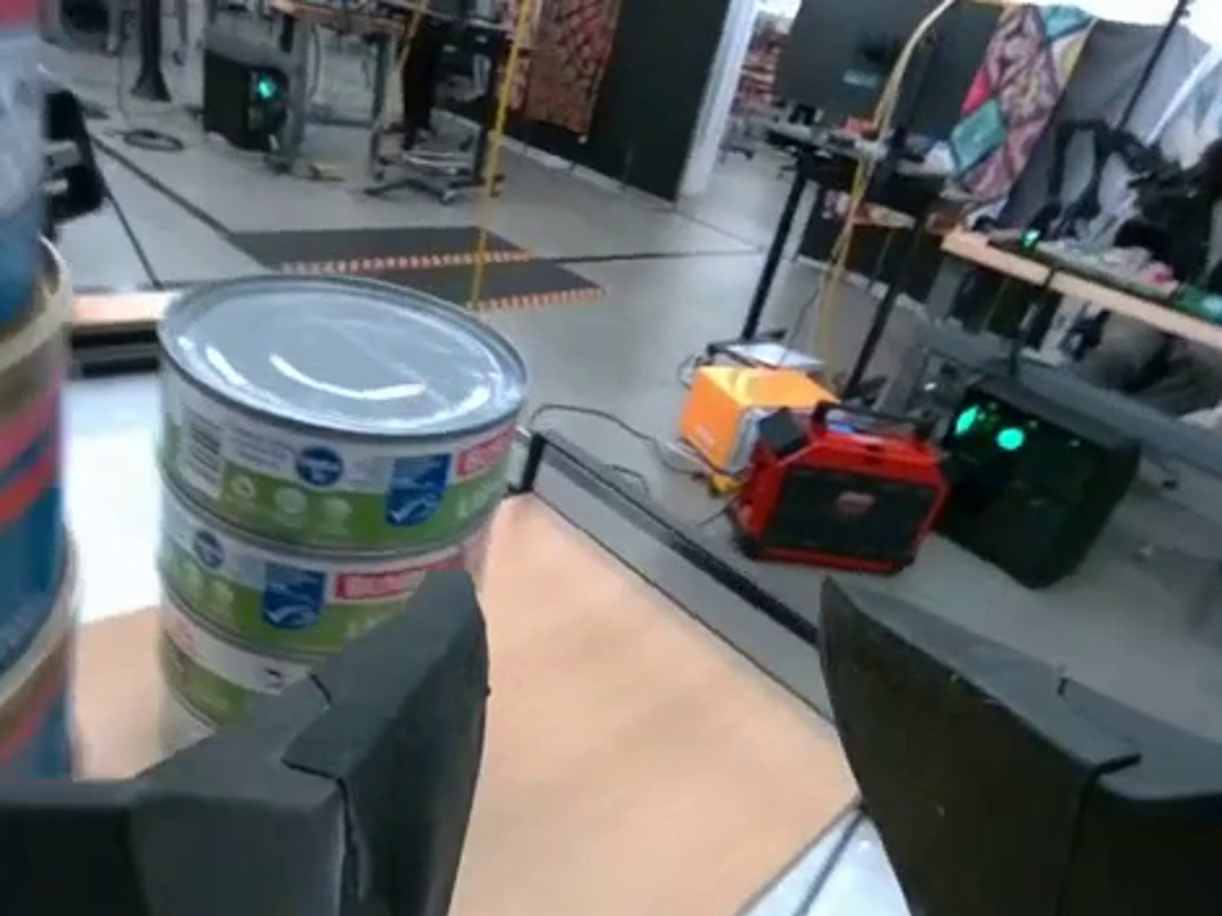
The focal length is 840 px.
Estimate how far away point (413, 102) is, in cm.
524.8
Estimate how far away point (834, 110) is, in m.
3.08
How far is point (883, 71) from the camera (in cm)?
298.2
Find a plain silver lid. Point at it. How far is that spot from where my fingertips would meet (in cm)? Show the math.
Where the fingertips would meet: pixel (662, 604), depth ≈ 10.9 cm
Plain silver lid: pixel (343, 354), depth ≈ 19.9 cm
Forward = object depth − fingertip depth = 19.9 − 10.9 = 9.0 cm
Right of the fingertips ≈ -6.7 cm
Down from the fingertips ≈ -4.4 cm
Straight-line distance = √(forward² + right² + down²) = √(9.0² + (-6.7)² + (-4.4)²) = 12.1 cm
